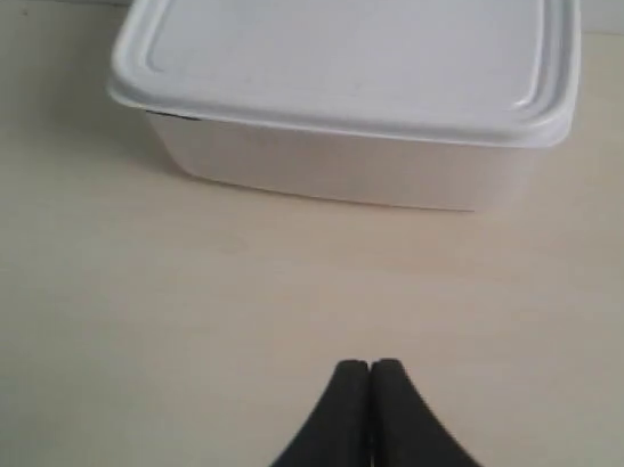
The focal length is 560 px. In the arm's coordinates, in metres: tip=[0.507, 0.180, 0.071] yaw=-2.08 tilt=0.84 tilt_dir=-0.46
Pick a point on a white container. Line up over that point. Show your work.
White container: at (422, 100)
Going straight down, the gripper lands at: (375, 463)
Gap right in the picture ≈ 0.019 m
Gap up in the picture ≈ 0.134 m
Picture right, in the arm's axes = (cos(yaw), sin(yaw)) = (cos(-2.08), sin(-2.08)) = (-0.487, -0.873)
Picture up, in the arm's axes = (-sin(yaw), cos(yaw)) = (0.873, -0.487)
Move = gap right · picture right + gap up · picture up = 0.019 · (-0.487, -0.873) + 0.134 · (0.873, -0.487) = (0.108, -0.082) m
Goal = tip + move = (0.507, 0.180) + (0.108, -0.082) = (0.615, 0.098) m
Distance to move = √(0.108² + (-0.082)²) = 0.136 m
Lined up before the move (within 0.02 m)? 0.136 ≥ 0.02, so no
